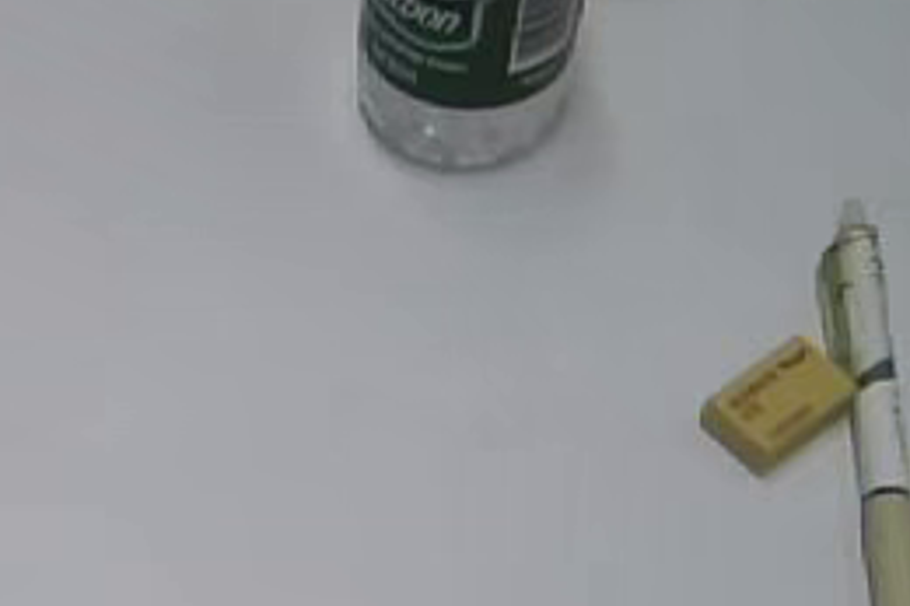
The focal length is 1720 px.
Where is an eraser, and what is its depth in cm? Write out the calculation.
Pixel: (796, 390)
Endpoints: (726, 445), (831, 363)
Size in the image = √((831 - 726)² + (445 - 363)²) = 133 px
True size ≈ 3.3 cm
Distance from the camera = focal length · true size / size in the image = 1720 · 3.3 / 133 = 42.7 cm
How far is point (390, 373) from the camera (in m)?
0.441
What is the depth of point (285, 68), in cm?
49.7
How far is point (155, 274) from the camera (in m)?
0.460
